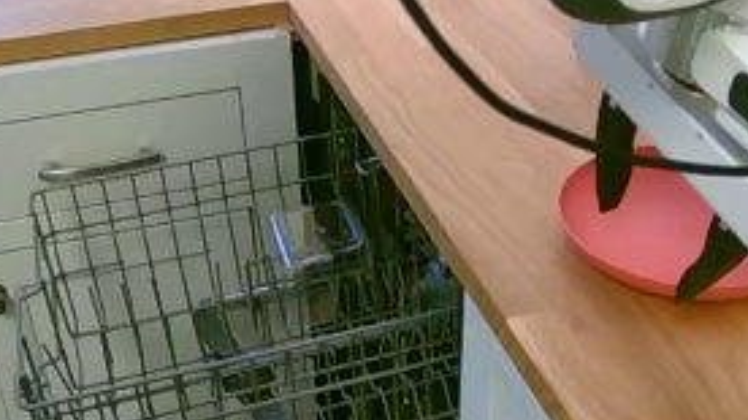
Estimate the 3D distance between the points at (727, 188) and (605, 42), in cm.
12.2
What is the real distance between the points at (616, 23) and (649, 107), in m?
0.16
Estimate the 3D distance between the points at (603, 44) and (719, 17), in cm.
13.4
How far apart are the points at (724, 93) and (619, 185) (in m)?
0.18
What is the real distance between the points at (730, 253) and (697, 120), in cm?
9.0
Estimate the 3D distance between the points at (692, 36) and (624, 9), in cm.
9.0
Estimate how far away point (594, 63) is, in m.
0.65
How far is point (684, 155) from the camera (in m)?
0.59
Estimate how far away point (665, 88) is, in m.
0.59
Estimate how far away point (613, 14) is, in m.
0.45
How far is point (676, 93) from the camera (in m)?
0.58
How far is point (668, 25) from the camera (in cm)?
52.8
